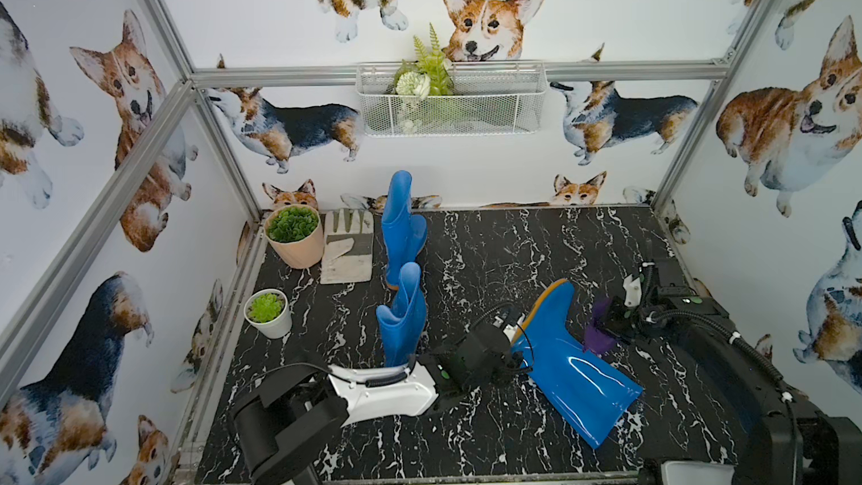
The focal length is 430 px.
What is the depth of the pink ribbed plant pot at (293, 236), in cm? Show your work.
Edges: (293, 204), (293, 267)
Actual span: about 16.1 cm
Span in pixels = 267 - 204 = 63 px
Depth = focal length * actual span / span in pixels = 430 * 16.1 / 63 = 109.9 cm
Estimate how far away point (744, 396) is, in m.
0.489
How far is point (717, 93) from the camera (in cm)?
98.2
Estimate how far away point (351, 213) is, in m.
1.234
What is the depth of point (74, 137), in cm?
64.8
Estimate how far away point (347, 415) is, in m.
0.460
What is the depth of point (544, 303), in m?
0.955
